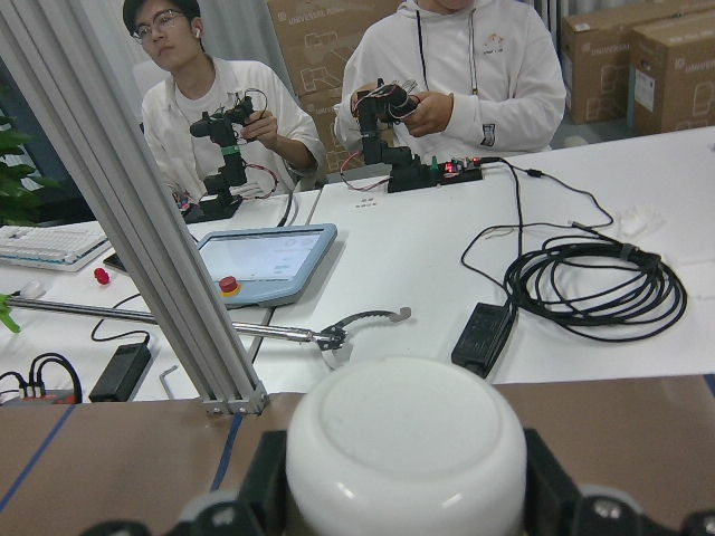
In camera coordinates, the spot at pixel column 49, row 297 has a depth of 1.04 m.
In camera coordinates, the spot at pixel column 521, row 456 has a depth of 0.12 m.
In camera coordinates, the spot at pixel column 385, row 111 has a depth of 1.12 m.
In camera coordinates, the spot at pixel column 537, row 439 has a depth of 0.15 m.
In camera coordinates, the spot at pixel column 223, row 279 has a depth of 0.86 m.
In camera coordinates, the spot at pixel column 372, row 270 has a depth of 0.88 m.
